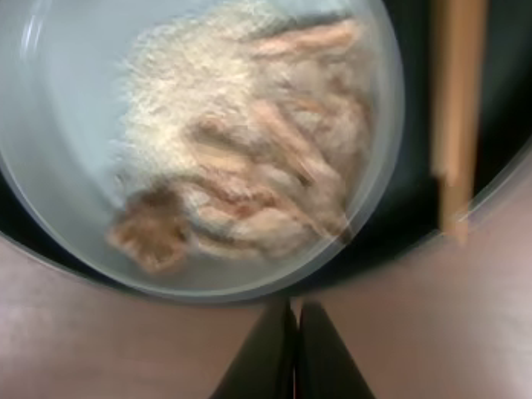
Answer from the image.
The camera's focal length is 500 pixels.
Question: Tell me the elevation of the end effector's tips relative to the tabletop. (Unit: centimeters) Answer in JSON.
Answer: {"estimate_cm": 15}

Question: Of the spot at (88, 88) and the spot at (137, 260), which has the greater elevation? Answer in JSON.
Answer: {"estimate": "spot at (137, 260)"}

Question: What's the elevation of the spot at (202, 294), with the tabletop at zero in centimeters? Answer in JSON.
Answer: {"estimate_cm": 2}

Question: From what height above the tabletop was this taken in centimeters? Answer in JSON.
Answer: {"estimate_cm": 23}

